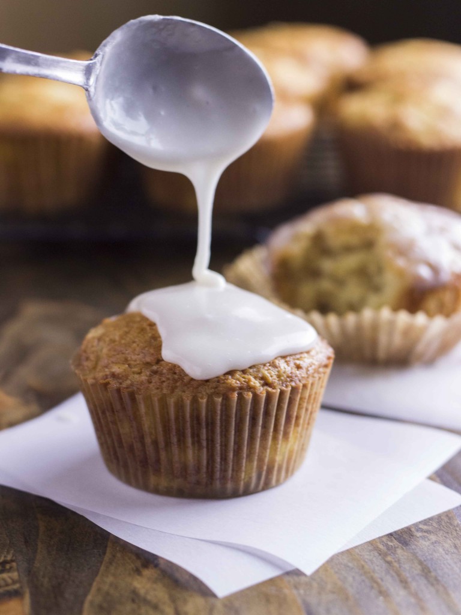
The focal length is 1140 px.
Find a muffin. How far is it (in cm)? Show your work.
Location: (197, 414)
Opposite edges: (84, 393), (309, 434)
Span in the image = sqrt((309 - 84)^2 + (434 - 393)^2) = 229 px
True span: about 6.3 cm
Depth = focal length * true span / span in the image = 1140 * 6.3 / 229 = 31.4 cm
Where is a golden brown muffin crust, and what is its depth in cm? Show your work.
Location: (148, 369)
Opposite edges: (76, 355), (329, 367)
Span in the image = sqrt((329 - 76)^2 + (367 - 355)^2) = 253 px
True span: about 7.0 cm
Depth = focal length * true span / span in the image = 1140 * 7.0 / 253 = 31.5 cm
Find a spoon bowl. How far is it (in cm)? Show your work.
Location: (177, 93)
Opposite edges: (95, 74), (270, 111)
Span in the image = sqrt((270 - 95)^2 + (111 - 74)^2) = 179 px
True span: about 4.9 cm
Depth = focal length * true span / span in the image = 1140 * 4.9 / 179 = 31.2 cm
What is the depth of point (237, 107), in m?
0.318
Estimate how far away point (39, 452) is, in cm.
33.5
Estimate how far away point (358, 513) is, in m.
0.305
